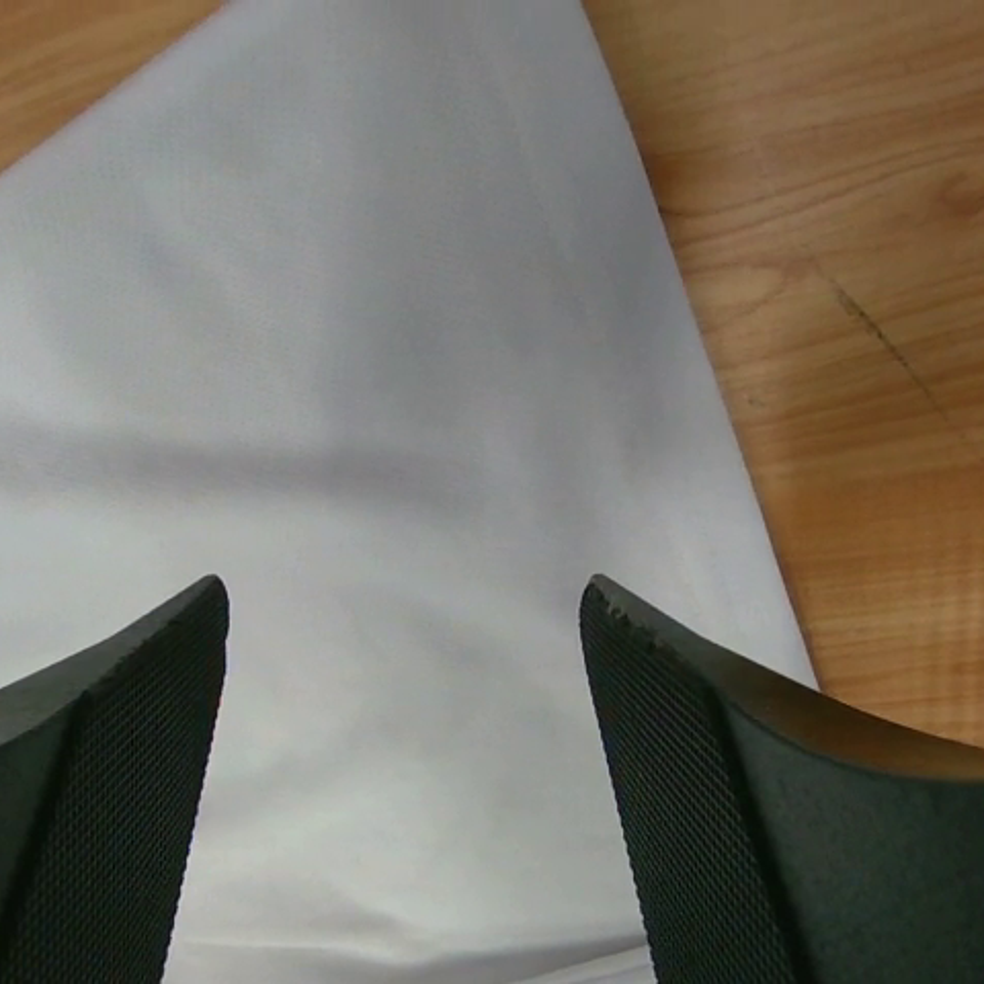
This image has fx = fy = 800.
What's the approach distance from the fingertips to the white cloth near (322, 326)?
5.2 cm.
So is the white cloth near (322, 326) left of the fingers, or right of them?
Hmm, left.
